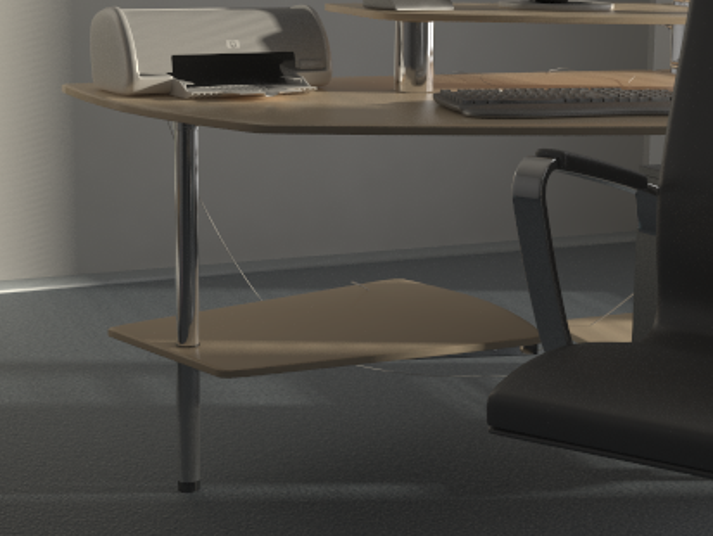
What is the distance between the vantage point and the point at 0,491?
9.60 feet

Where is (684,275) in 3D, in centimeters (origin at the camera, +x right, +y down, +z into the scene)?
(46, 1, 213)

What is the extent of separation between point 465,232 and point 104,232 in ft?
3.88

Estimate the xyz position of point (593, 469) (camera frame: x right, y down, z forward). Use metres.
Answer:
(0.47, 0.40, 3.04)

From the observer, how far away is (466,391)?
354 centimetres

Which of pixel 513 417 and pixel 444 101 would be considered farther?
pixel 444 101

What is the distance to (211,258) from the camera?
4.69 metres

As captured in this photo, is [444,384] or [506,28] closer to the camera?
[444,384]

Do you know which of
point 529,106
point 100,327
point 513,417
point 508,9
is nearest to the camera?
point 513,417

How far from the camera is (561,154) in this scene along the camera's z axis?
6.12 ft

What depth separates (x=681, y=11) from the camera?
319 centimetres

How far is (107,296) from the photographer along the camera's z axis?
4.41 m

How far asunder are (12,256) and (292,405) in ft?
4.46

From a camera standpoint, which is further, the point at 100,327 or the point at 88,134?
the point at 88,134

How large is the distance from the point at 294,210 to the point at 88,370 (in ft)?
4.03

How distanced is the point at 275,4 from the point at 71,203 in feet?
2.76

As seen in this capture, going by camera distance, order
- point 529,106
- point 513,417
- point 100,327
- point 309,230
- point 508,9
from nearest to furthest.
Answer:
point 513,417, point 529,106, point 508,9, point 100,327, point 309,230

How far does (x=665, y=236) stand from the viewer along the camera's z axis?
2124 millimetres

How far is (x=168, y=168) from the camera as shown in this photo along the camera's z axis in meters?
4.57

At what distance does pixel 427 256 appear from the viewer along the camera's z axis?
4.94 meters

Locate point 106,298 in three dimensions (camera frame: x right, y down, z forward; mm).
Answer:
(-703, 83, 4388)

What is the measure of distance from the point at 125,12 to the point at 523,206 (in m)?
1.27

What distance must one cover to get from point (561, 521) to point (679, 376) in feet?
3.50
